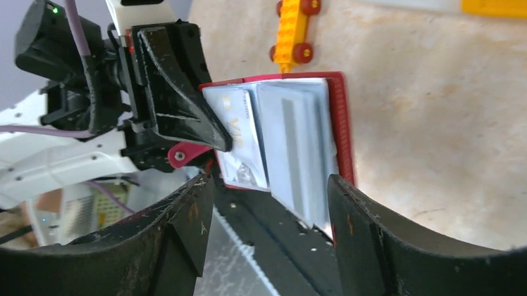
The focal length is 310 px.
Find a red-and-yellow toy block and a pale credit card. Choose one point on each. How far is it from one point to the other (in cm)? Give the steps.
Red-and-yellow toy block: pixel (299, 5), depth ≈ 39.5 cm
Pale credit card: pixel (229, 100), depth ≈ 25.0 cm
Difference in the image plane ≈ 15.7 cm
Depth difference = 39.5 − 25.0 = 14.5 cm
Total distance = √(difference in the image plane² + depth difference²) = √(15.7² + 14.5²) = 21.4 cm
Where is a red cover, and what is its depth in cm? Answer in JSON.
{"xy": [335, 78], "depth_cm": 17.5}
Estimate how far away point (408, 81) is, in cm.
31.2
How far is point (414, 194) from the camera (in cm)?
30.2
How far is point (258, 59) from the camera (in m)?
0.49
